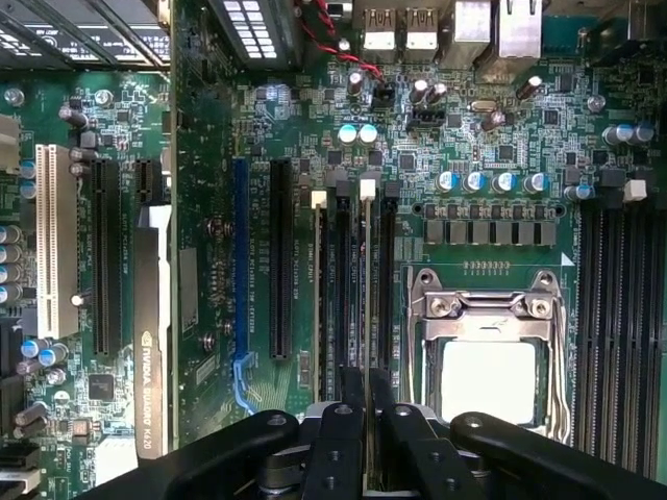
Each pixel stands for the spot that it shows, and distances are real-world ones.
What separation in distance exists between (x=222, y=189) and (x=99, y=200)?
0.213 feet

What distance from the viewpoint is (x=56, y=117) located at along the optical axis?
190mm

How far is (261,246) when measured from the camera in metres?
0.192

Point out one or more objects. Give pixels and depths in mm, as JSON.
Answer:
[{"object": "motherboard", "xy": [501, 125], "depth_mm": 189}]

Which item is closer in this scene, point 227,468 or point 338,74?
point 227,468

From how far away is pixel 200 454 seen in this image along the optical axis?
8.5 cm

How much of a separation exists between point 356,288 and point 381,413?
0.081 meters

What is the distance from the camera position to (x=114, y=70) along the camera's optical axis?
19.2cm

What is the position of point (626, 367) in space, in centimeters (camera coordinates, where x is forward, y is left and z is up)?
(18.9, -13.7, -5.2)

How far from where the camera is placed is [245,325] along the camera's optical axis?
7.54 inches

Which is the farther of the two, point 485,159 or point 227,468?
point 485,159

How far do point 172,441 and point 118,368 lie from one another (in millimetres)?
88

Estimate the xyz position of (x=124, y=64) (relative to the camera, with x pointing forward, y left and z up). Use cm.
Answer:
(18.7, 9.6, 8.8)

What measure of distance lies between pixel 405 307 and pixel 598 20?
151mm

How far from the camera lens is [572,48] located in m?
0.185

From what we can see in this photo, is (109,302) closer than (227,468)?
No

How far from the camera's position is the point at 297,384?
0.640 ft

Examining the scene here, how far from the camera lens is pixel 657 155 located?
189mm
